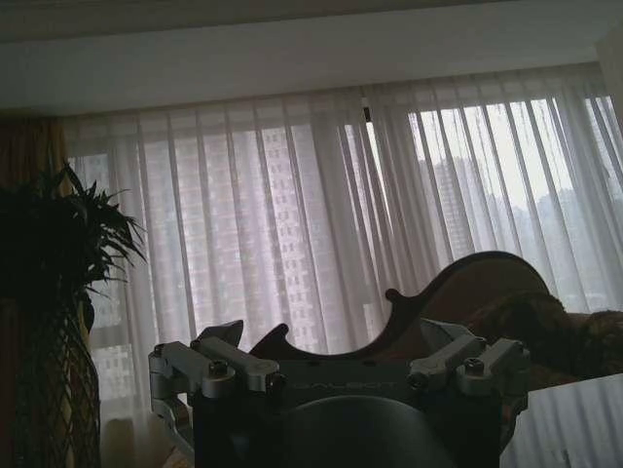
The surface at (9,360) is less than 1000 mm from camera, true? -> no
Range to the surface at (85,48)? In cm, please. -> Close to 167.0 cm.
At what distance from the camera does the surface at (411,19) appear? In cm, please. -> Looks like 181.2 cm.
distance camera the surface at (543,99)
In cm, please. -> Its depth is about 276.5 cm.
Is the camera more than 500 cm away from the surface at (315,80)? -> no
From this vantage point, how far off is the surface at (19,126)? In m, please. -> I'd estimate 2.231 m.
